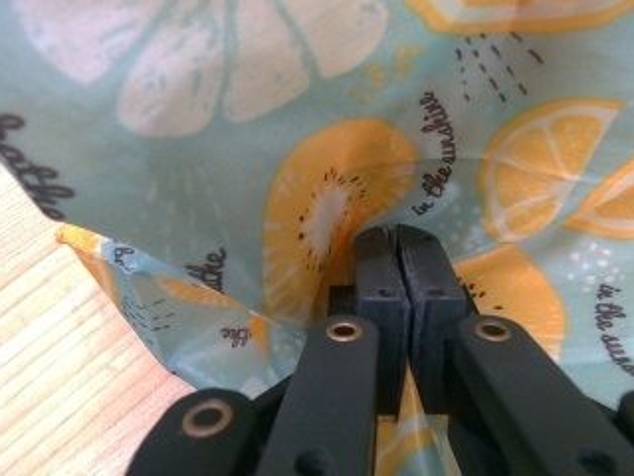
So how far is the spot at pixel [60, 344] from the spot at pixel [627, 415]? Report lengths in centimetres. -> 16.4
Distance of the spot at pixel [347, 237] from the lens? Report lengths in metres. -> 0.097
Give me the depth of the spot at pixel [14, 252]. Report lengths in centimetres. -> 17.9
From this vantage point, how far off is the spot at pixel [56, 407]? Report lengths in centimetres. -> 14.3
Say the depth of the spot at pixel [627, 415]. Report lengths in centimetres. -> 5.1
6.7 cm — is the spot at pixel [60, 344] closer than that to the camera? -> No
